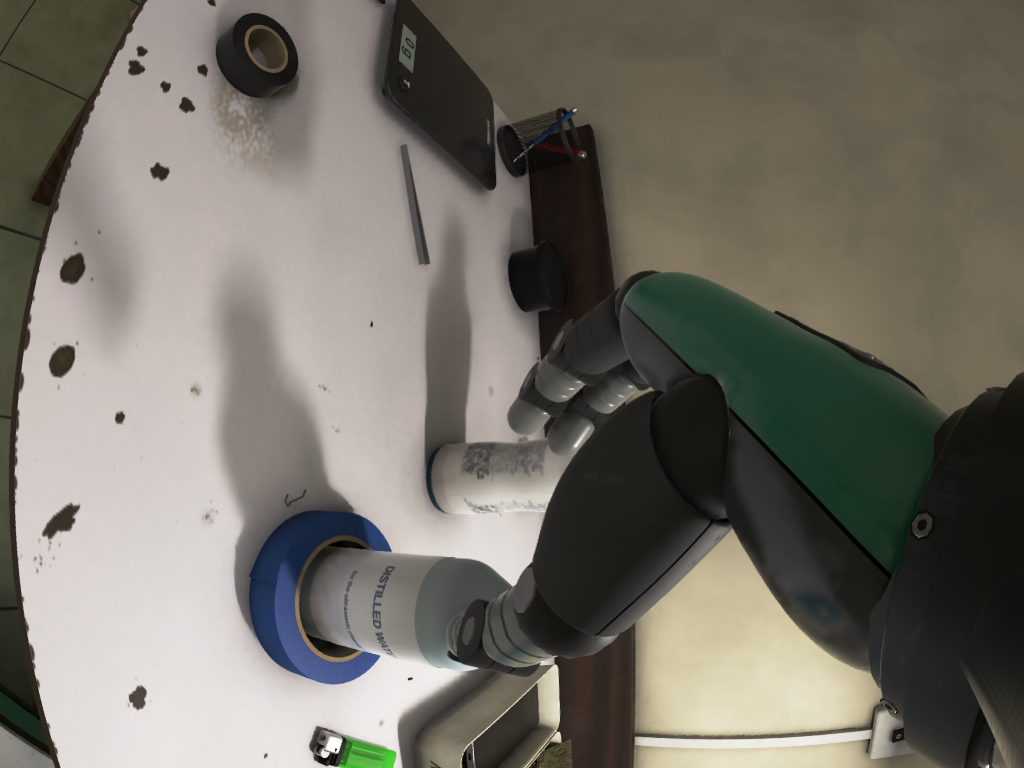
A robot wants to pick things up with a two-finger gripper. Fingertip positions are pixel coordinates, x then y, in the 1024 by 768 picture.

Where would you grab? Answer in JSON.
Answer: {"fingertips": [[221, 16], [285, 100]]}

